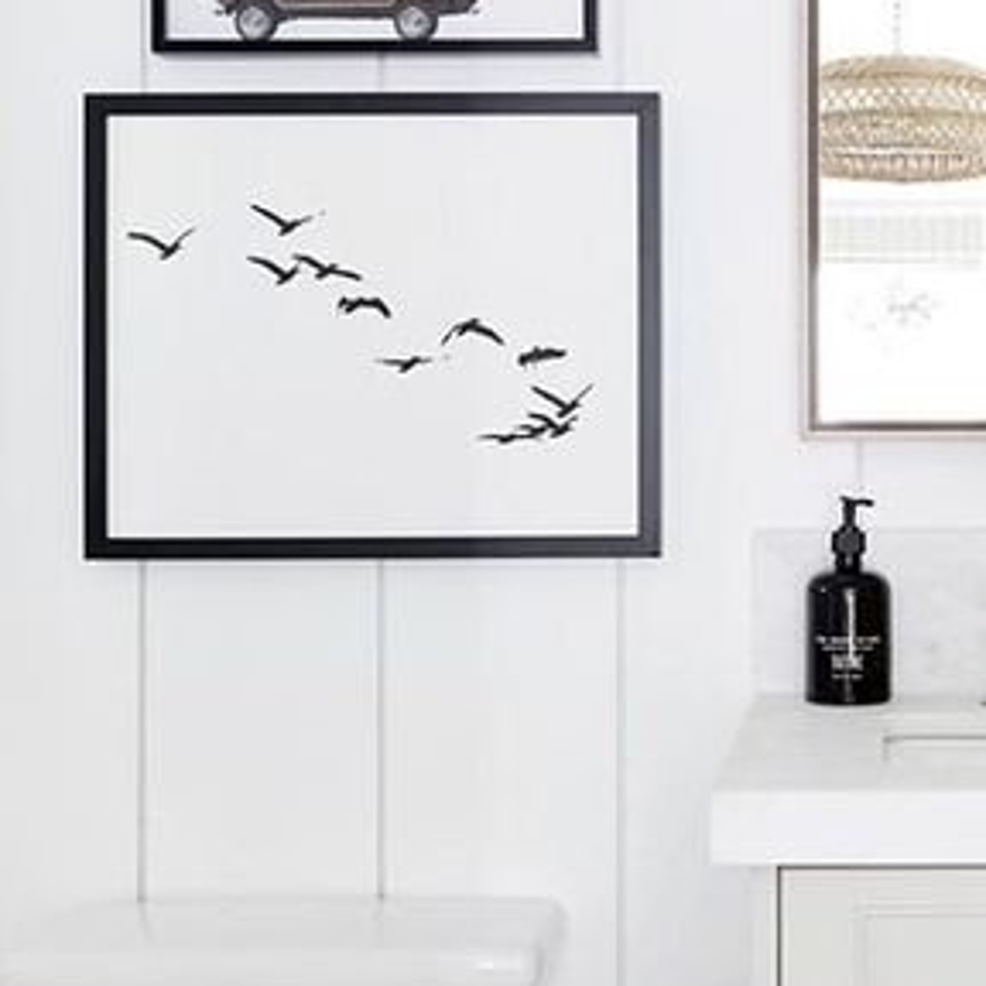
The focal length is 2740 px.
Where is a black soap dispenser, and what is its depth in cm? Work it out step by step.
Location: (847, 624)
Edge pixels: (847, 706), (850, 498)
Span in the image = sqrt((850 - 847)**2 + (706 - 498)**2) = 208 px
Real span ~ 20.3 cm
Depth = focal length * real span / span in the image = 2740 * 20.3 / 208 = 267.4 cm
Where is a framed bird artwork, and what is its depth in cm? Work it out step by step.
Location: (374, 323)
Edge pixels: (87, 330), (655, 323)
Span in the image = sqrt((655 - 87)**2 + (330 - 323)**2) = 568 px
Real span ~ 56.3 cm
Depth = focal length * real span / span in the image = 2740 * 56.3 / 568 = 271.6 cm
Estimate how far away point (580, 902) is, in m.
2.735
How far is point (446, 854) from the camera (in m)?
2.732
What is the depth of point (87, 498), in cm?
271.2
